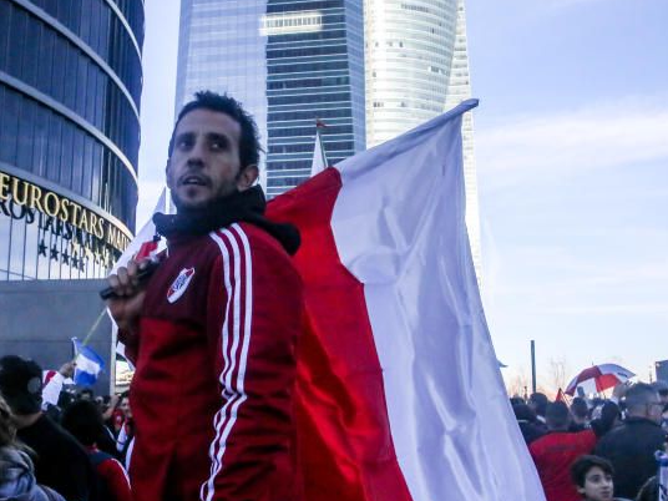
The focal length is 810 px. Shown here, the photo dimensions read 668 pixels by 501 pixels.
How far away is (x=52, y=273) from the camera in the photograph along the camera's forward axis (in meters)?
29.9

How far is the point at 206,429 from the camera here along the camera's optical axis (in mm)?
2072

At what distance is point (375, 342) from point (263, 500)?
1083 millimetres

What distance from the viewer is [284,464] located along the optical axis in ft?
6.61

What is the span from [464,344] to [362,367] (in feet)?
1.43

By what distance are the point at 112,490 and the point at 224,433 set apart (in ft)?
10.8

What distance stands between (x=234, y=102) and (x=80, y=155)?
30732 millimetres

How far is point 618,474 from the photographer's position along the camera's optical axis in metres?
6.12

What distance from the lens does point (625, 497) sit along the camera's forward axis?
5945mm

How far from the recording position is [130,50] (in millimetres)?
37452

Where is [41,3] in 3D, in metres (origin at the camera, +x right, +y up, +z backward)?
(-10.97, 9.31, -29.51)

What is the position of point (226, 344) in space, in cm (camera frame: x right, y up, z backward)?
(-27, -24, -204)

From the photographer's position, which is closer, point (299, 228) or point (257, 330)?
point (257, 330)

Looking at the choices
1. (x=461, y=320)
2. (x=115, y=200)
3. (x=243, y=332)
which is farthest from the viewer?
(x=115, y=200)

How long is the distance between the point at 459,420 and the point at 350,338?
0.48 meters

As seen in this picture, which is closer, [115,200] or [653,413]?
[653,413]

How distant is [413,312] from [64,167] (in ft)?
97.3

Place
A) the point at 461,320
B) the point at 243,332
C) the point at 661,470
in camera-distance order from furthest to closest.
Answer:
the point at 661,470
the point at 461,320
the point at 243,332

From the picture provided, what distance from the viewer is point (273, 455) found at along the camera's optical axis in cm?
196

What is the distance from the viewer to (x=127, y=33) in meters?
36.9

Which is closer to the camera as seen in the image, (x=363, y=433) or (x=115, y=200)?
(x=363, y=433)

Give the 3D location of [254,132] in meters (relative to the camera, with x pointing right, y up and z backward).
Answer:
(-0.27, 0.40, -2.77)
